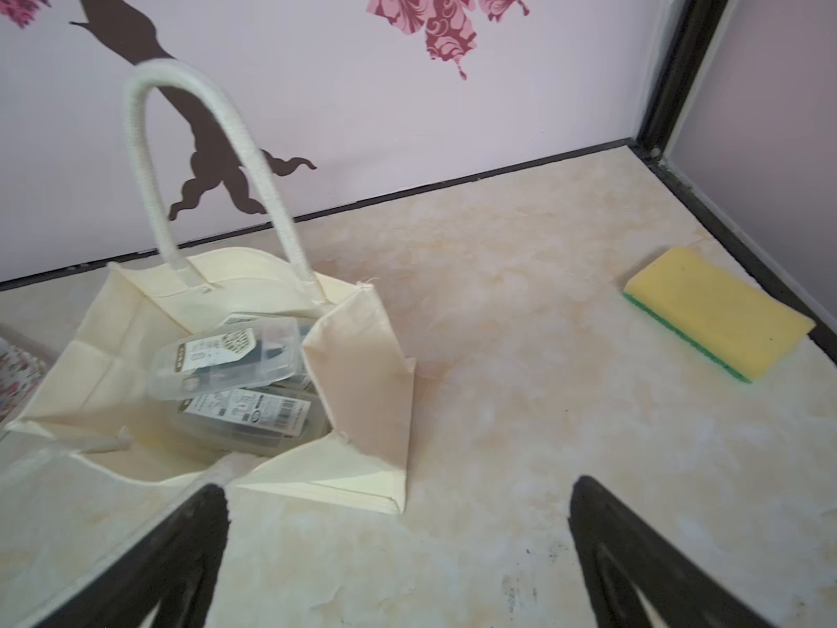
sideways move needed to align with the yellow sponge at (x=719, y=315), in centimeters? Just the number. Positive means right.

+27.7

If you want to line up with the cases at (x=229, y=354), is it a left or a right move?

left

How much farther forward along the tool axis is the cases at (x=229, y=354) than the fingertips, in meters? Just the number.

0.162

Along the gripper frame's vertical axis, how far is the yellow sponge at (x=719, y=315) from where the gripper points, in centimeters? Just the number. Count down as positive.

+5.9

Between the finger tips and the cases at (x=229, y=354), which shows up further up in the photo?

The cases at (x=229, y=354)

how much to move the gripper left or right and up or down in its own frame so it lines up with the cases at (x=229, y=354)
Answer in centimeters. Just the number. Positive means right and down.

(-13.2, +6.6)

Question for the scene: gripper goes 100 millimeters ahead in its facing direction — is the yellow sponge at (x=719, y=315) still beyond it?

Yes

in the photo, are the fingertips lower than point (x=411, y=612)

No

